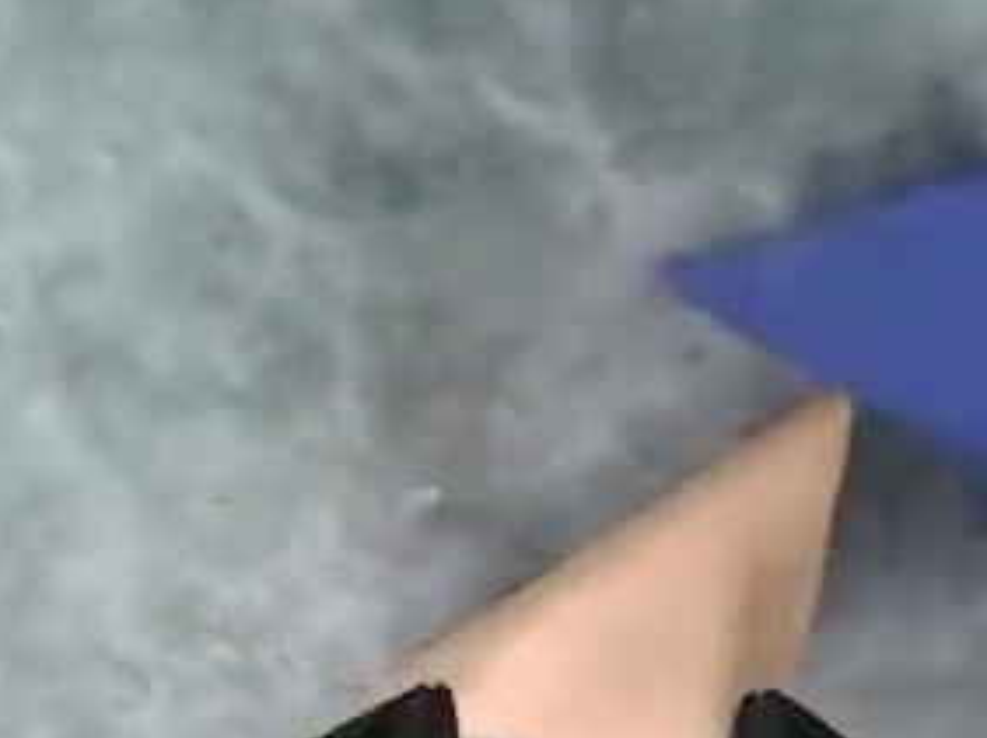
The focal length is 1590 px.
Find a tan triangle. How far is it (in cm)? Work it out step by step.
Location: (617, 666)
Edges: (613, 533), (729, 711)
Size in the image = √((729 − 613)² + (711 − 533)²) = 212 px
Real size ≈ 1.7 cm
Depth = focal length × real size ÷ size in the image = 1590 × 1.7 ÷ 212 = 12.8 cm
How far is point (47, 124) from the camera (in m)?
0.128
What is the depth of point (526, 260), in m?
0.125
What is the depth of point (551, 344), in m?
0.127
